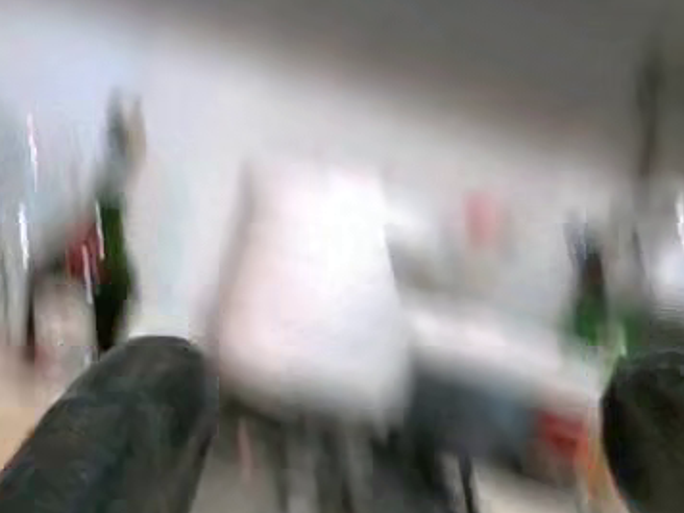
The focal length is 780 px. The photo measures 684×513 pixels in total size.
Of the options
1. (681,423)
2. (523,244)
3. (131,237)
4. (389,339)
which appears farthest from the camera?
(523,244)

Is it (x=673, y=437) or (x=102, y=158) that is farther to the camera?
(x=102, y=158)

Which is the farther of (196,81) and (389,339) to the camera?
(196,81)

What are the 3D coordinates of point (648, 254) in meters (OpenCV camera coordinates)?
(0.342, -0.002, 0.870)

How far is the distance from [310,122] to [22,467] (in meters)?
0.81

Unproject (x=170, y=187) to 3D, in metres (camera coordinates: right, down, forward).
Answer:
(-0.183, -0.072, 0.830)

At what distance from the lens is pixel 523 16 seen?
0.91m

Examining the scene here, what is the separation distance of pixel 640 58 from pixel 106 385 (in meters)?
0.98

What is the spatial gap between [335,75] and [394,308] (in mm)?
359

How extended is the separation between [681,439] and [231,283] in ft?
1.92

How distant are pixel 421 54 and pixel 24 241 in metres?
0.47

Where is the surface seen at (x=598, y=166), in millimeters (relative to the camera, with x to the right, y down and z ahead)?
(306, -107, 939)

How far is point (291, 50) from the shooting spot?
2.817 feet

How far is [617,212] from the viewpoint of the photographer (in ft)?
3.11

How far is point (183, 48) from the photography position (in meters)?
0.84

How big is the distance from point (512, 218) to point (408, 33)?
240 millimetres

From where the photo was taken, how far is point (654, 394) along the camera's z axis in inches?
3.46

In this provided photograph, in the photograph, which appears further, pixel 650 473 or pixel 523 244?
pixel 523 244

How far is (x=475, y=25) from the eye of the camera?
899 millimetres

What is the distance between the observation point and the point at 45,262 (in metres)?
0.68

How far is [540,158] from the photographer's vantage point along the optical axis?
3.020 feet

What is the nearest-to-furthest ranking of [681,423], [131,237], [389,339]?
[681,423] < [389,339] < [131,237]

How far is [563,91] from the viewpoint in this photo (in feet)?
3.03
